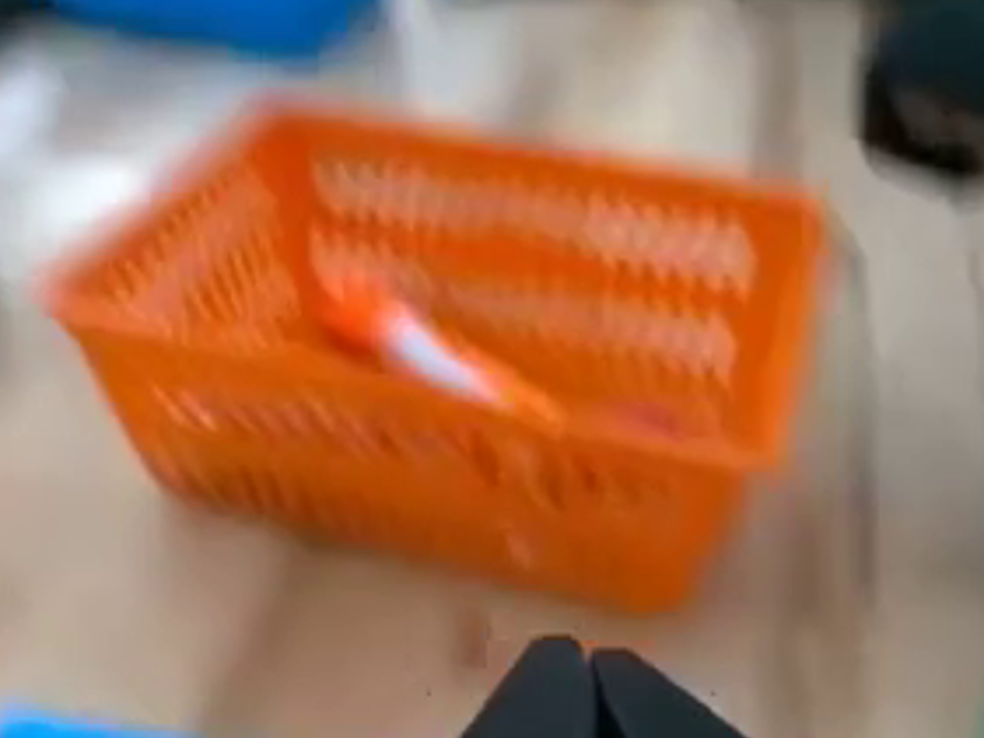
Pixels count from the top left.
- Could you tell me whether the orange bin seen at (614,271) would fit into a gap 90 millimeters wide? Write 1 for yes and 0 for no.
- 0
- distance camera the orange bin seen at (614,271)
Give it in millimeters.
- About 292 millimeters.
